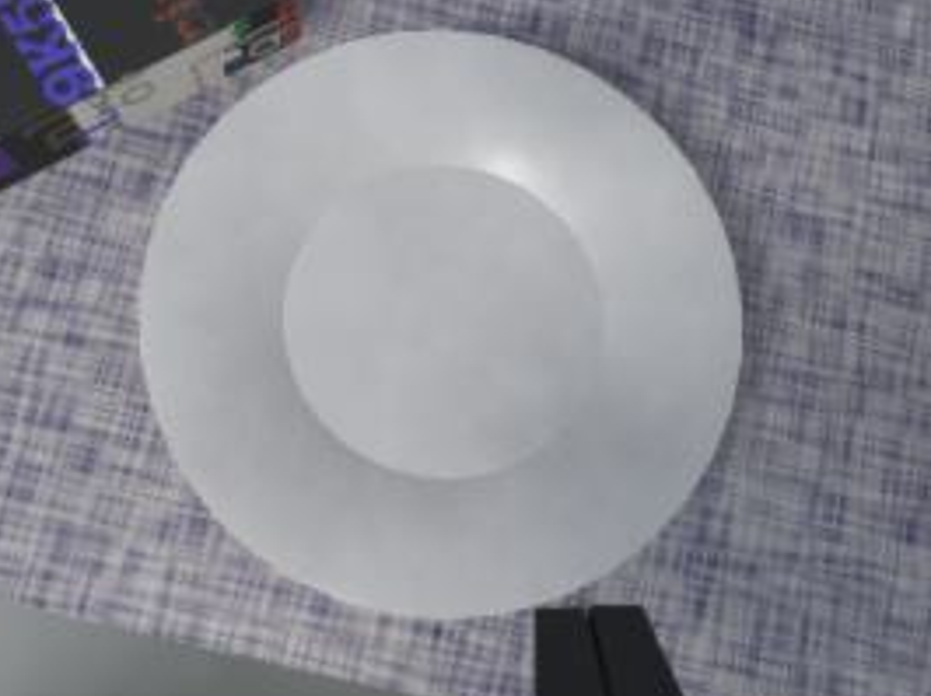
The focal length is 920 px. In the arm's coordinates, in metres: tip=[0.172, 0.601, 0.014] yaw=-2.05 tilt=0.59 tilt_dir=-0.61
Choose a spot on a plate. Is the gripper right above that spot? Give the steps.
Plate: at (439, 323)
Going straight down, the gripper lands at: (492, 601)
Gap right in the image ≈ -0.010 m
Gap up in the image ≈ 0.066 m
Image right, in the arm's axes = (cos(yaw), sin(yaw)) = (cos(-2.05), sin(-2.05)) = (-0.461, -0.887)
Image up, in the arm's axes = (-sin(yaw), cos(yaw)) = (0.887, -0.461)
Move = gap right × image right + gap up × image up = -0.010 × (-0.461, -0.887) + 0.066 × (0.887, -0.461) = (0.063, -0.022) m
Target = tip + move = (0.172, 0.601) + (0.063, -0.022) = (0.235, 0.579) m
Length of the move = √(0.063² + (-0.022)²) = 0.067 m
Lined up (within 0.02 m)? 0.067 ≥ 0.02, so no
